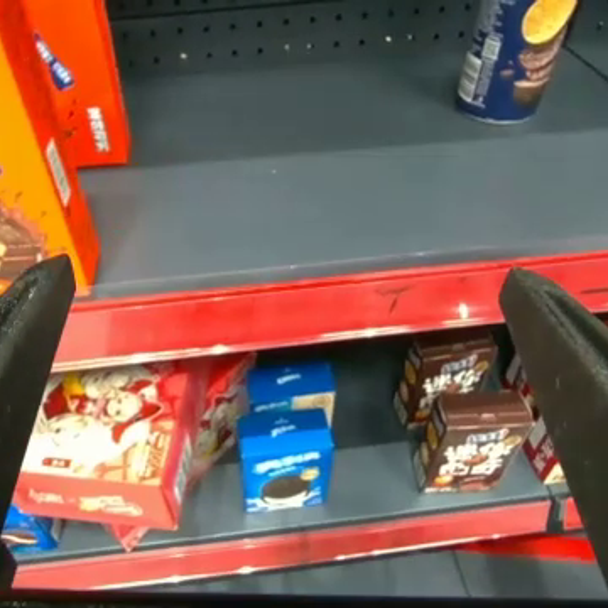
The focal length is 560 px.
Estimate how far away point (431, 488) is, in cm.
62.1
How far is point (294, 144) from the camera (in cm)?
40.6
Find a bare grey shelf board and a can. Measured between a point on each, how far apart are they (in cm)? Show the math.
Bare grey shelf board: at (316, 171), depth ≈ 38.3 cm
Can: at (510, 58), depth ≈ 40.2 cm
Difference in the image plane ≈ 16.9 cm
Depth difference = 40.2 - 38.3 = 1.9 cm
Distance = √(difference in the image plane² + depth difference²) = √(16.9² + 1.9²) = 17.0 cm
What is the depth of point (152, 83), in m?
0.464
